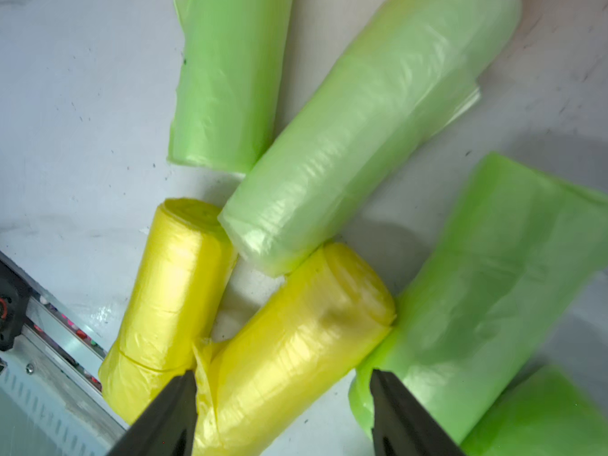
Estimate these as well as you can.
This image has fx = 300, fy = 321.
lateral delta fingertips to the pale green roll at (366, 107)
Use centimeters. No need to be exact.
Approximately 3 centimeters to the right.

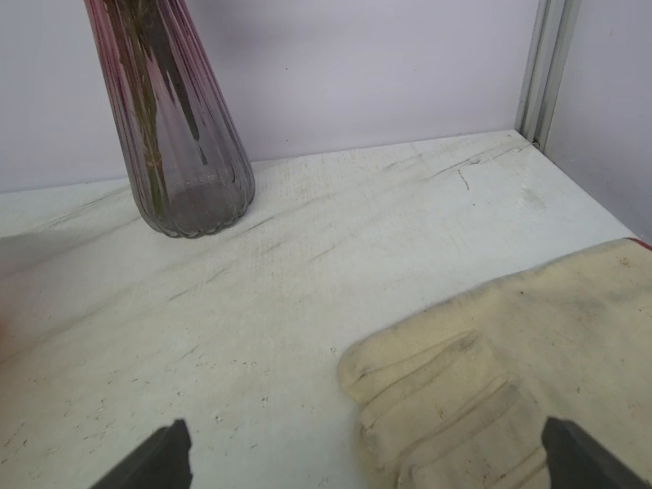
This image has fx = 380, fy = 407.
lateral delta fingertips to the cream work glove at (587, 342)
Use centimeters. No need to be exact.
Approximately 14 centimeters to the right.

